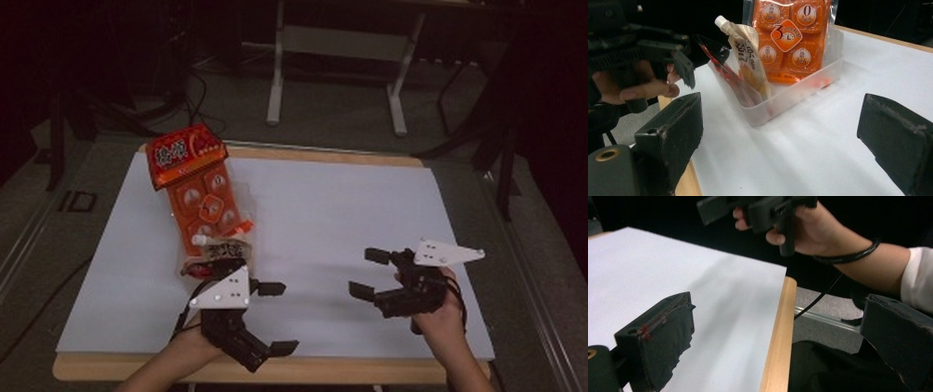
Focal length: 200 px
The camera sees the surface at (924, 189) at a depth of 0.062 meters.
The distance from the camera to the beige spouted drink pouch @ (749, 54) is 0.299 meters.
By my estimate, the surface at (878, 4) is 1.327 meters from the camera.
The additional distance from the camera to the surface at (816, 132), beyond the surface at (913, 174), is 0.251 meters.
The straight-line distance between the beige spouted drink pouch @ (749, 54) and the surface at (824, 144) is 0.171 meters.
In the depth comparison of the surface at (824, 144) and the surface at (693, 115), the closer one is the surface at (693, 115).
Measured point to point, the surface at (878, 4) and the surface at (693, 115) are 1.618 meters apart.
From the viewpoint of this photo, the surface at (897, 5) is 1.286 meters away.
